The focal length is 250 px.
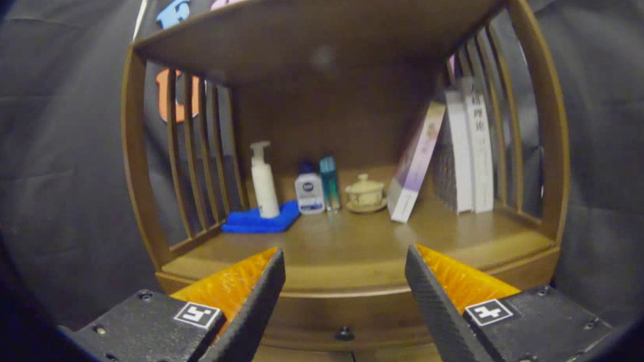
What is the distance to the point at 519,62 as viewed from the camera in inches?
24.48

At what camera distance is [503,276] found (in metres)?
0.21

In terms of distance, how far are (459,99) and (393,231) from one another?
0.927ft

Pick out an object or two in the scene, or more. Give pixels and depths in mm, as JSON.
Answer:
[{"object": "drawer", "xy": [345, 322], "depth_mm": 248}, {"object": "small lidded beige cup", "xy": [366, 193], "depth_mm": 509}, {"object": "squat white bottle", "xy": [309, 191], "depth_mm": 569}, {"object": "white pump bottle", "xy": [262, 181], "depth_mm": 538}, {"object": "cabinet", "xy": [540, 121], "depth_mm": 211}, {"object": "folded blue cloth", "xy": [262, 221], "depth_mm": 478}]

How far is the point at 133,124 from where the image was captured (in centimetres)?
26.8

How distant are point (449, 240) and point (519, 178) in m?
0.15

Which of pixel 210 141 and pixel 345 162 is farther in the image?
pixel 345 162

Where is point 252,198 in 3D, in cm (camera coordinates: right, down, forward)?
(-17.8, 5.4, 63.4)

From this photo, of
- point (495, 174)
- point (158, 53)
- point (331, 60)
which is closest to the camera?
point (158, 53)

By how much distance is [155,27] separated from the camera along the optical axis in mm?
873

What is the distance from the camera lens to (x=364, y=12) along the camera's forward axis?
0.26 meters

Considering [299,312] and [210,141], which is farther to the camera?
[210,141]

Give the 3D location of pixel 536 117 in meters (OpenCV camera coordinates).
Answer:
(0.767, -0.230, 0.634)

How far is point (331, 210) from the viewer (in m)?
0.56

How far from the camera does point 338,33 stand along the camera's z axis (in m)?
0.33

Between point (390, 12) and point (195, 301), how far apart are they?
0.40 metres

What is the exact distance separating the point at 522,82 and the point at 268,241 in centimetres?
99.9

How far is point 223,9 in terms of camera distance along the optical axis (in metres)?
0.22
